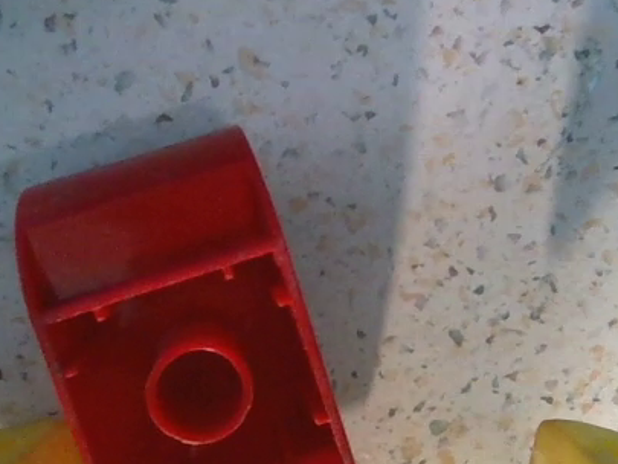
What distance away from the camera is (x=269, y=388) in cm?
7.6

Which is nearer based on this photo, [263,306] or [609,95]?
[263,306]

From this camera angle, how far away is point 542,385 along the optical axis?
0.344ft

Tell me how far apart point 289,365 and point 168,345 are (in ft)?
0.050

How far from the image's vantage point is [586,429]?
3.34 inches

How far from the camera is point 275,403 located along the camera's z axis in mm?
76

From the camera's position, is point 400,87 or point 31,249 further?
point 400,87

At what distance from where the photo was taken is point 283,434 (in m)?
0.076

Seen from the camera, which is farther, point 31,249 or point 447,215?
point 447,215

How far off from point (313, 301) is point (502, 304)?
3.3 cm

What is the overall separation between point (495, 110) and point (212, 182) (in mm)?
52

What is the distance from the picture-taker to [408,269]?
3.92 inches

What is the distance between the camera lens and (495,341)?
10.3cm

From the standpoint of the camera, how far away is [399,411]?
0.331 feet

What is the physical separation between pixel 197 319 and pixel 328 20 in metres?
0.052

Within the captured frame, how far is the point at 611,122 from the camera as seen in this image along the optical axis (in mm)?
103

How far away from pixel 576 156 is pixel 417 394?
49mm

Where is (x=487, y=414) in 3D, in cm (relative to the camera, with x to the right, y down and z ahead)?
(3.1, 3.2, 10.4)

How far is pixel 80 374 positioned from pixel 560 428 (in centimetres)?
6.6

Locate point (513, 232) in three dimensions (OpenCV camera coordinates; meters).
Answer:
(0.035, 0.000, 0.102)

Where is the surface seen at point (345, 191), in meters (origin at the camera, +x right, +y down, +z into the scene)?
(0.006, -0.007, 0.097)
